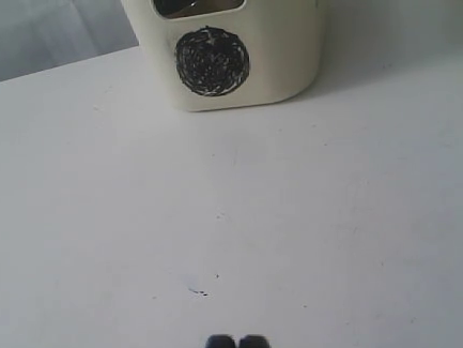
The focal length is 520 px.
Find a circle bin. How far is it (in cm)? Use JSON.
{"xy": [232, 53], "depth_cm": 44.8}
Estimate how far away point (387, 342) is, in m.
0.268
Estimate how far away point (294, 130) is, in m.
0.445
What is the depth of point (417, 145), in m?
0.390
